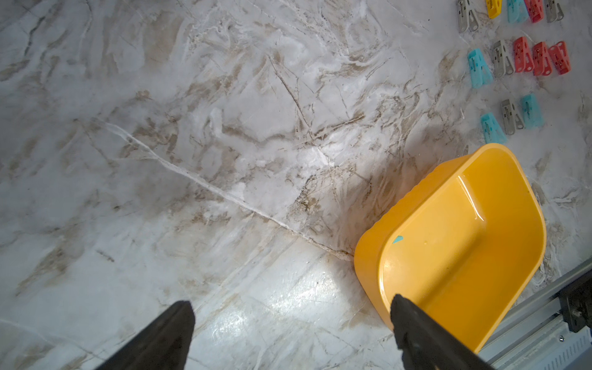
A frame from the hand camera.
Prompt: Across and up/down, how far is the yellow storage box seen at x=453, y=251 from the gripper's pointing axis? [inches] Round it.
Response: 9 to the right, 5 down

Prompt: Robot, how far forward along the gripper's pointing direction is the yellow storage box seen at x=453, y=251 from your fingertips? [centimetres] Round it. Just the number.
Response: 17

